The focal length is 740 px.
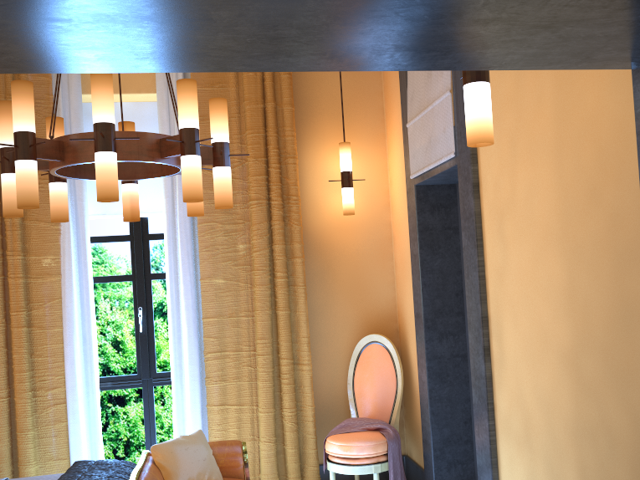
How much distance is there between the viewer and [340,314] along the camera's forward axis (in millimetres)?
5598

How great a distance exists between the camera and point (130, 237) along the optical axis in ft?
18.5

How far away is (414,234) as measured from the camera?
496cm

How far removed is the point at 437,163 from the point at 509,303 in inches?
44.3

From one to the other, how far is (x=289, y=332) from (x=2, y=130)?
2.50 meters

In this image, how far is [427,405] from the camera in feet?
15.9

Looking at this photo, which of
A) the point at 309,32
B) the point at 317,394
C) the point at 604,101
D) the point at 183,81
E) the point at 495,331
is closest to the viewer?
the point at 309,32

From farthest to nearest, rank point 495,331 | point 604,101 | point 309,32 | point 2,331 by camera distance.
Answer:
point 2,331
point 495,331
point 604,101
point 309,32

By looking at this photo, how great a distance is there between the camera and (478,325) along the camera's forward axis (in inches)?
151

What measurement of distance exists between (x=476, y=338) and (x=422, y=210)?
125 cm

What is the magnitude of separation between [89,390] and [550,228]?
352 centimetres

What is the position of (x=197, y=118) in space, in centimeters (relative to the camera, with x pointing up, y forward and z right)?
(53, 328, -54)

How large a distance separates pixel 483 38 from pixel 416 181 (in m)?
3.17

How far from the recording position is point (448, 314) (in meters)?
4.88

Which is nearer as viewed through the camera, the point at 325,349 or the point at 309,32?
the point at 309,32

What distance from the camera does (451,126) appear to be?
408 centimetres

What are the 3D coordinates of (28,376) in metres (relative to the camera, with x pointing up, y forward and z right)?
(-0.92, 5.05, -1.96)

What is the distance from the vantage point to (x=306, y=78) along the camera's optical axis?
567 cm

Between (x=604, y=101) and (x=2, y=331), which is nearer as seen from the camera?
(x=604, y=101)

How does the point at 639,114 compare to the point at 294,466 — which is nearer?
the point at 639,114

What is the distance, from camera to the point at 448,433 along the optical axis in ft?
15.9

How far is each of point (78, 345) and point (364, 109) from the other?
271cm

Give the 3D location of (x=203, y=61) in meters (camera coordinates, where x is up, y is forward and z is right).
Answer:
(0.42, 1.78, -0.27)
